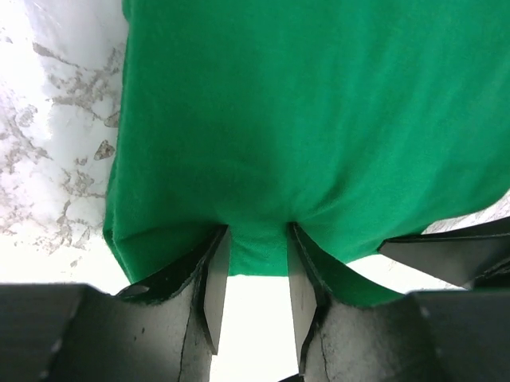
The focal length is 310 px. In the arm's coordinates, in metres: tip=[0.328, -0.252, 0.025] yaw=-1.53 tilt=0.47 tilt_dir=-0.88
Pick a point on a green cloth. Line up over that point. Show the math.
Green cloth: pixel (349, 119)
Going straight down, the gripper lands at: (254, 229)
Error right in the picture ≈ 0.044 m
Error up in the picture ≈ 0.049 m
Picture right, in the arm's axes = (cos(yaw), sin(yaw)) = (cos(-1.53), sin(-1.53)) = (0.041, -0.999)
Picture up, in the arm's axes = (-sin(yaw), cos(yaw)) = (0.999, 0.041)
Move = error right × picture right + error up × picture up = 0.044 × (0.041, -0.999) + 0.049 × (0.999, 0.041) = (0.051, -0.042) m
Goal = tip + move = (0.328, -0.252) + (0.051, -0.042) = (0.379, -0.294) m
Length of the move = √(0.051² + (-0.042)²) = 0.066 m
Lined up already (within 0.02 m)? 0.066 ≥ 0.02, so no
